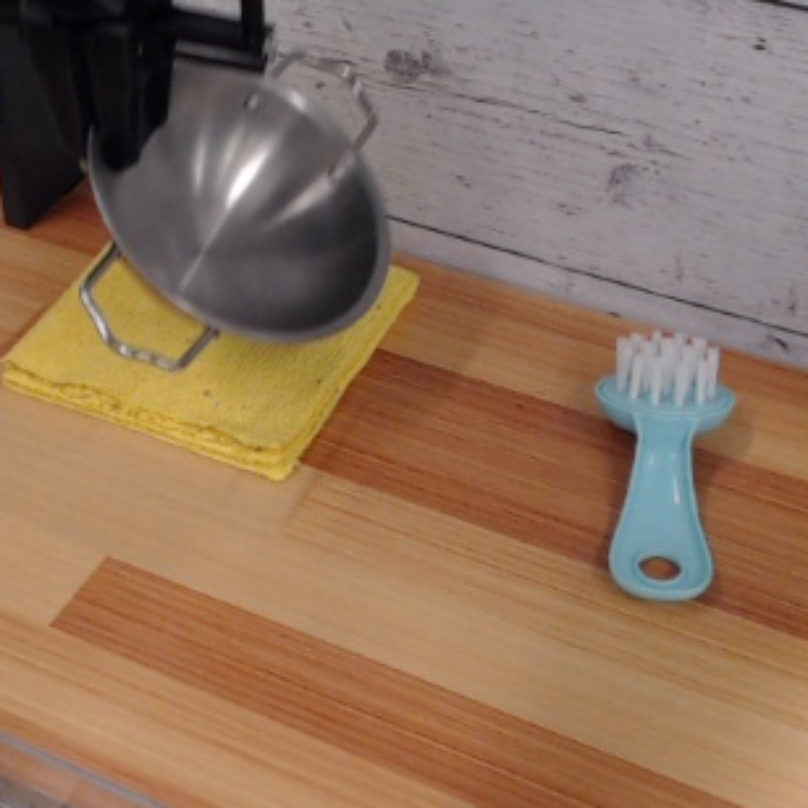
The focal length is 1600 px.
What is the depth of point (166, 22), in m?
0.44
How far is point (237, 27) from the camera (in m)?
0.43
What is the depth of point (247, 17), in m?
0.43
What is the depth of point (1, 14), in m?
0.45
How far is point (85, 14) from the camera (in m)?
0.44
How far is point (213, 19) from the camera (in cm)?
43.7
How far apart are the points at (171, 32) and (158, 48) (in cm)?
0.8
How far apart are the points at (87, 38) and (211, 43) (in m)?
0.04
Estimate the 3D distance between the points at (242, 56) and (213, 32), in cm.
1.0
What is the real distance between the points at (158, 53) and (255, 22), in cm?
3.2
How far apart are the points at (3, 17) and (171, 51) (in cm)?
5.2
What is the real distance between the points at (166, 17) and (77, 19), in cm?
2.7
